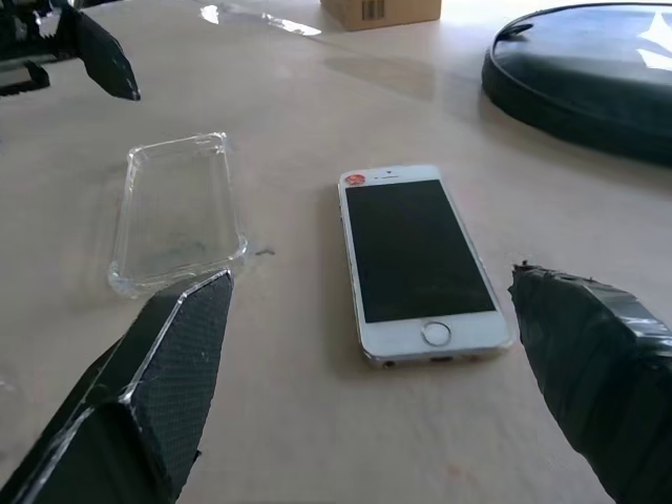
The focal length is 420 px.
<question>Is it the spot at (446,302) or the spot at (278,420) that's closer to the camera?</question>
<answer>The spot at (278,420)</answer>
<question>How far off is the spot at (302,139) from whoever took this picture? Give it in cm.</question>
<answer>Approx. 27 cm</answer>
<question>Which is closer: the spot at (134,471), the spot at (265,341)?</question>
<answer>The spot at (134,471)</answer>
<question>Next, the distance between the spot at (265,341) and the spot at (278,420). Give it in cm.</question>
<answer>Approx. 3 cm</answer>
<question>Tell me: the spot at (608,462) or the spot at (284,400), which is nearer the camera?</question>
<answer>The spot at (608,462)</answer>
